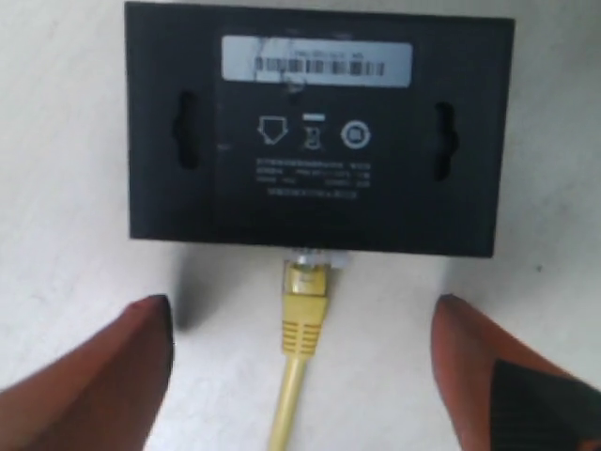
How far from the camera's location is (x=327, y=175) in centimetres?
9.7

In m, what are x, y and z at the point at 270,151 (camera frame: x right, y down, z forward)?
(-0.006, -0.011, 0.097)

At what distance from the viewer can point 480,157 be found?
0.317 ft

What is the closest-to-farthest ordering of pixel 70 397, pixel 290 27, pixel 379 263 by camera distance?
pixel 70 397 < pixel 290 27 < pixel 379 263

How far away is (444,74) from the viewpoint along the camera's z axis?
94 mm

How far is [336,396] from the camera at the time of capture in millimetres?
133

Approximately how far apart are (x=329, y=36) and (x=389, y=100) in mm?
18

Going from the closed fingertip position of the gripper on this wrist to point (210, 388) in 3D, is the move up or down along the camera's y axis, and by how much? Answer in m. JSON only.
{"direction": "down", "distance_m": 0.020}

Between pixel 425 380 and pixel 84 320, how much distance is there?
9.7 centimetres

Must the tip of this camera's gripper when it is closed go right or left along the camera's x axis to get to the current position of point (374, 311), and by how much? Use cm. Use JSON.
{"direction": "right", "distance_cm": 1.9}

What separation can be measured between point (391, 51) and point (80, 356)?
0.273 feet

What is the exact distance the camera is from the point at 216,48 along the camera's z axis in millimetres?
94

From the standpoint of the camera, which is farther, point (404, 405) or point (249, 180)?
point (404, 405)

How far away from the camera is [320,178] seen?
9.7 cm

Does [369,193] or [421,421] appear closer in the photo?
[369,193]

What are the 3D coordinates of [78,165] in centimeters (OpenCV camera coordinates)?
(-5.9, -1.0, 12.4)

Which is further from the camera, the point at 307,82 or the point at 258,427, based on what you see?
the point at 258,427

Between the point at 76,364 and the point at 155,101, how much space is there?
5.2 centimetres

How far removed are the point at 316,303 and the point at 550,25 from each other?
93 millimetres

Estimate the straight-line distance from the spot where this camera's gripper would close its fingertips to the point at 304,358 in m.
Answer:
0.008

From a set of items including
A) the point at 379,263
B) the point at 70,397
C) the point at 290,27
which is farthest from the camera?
the point at 379,263

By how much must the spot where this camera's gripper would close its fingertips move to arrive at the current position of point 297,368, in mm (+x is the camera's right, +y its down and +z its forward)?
(-2, 13, 9)

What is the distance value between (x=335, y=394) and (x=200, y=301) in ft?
0.153

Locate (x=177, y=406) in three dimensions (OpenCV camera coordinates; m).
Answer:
(-0.035, 0.058, 0.133)

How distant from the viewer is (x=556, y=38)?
120mm

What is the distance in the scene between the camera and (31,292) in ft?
0.422

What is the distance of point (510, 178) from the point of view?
12.4cm
